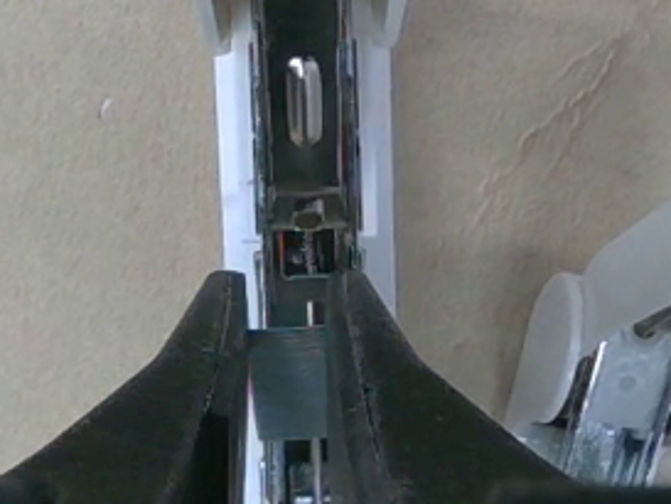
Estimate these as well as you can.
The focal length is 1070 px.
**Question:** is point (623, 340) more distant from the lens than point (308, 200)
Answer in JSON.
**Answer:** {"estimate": true}

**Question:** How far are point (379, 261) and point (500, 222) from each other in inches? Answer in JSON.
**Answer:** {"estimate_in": 1.0}

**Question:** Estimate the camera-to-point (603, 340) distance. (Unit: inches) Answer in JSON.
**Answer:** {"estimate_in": 6.7}

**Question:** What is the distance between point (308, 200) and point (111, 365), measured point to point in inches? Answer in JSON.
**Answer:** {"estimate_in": 2.5}

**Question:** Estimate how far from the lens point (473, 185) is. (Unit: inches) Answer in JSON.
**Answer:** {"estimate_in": 7.6}

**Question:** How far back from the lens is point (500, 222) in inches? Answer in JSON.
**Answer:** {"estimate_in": 7.7}

